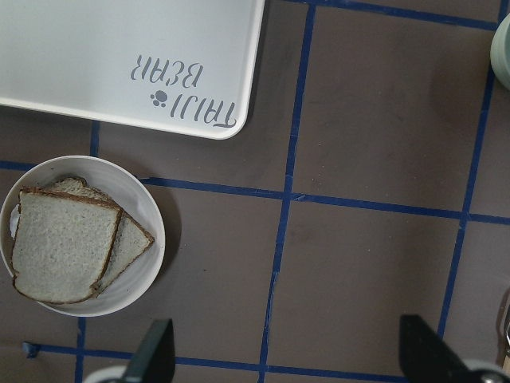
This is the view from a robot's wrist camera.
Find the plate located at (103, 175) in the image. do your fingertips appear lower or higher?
Lower

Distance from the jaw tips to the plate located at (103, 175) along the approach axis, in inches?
11.8 in

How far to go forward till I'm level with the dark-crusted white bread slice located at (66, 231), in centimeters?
28.3 cm

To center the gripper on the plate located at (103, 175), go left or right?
Left

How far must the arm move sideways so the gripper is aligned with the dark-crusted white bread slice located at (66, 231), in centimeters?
Left: 24.1 cm

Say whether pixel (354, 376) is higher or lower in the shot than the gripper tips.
Lower

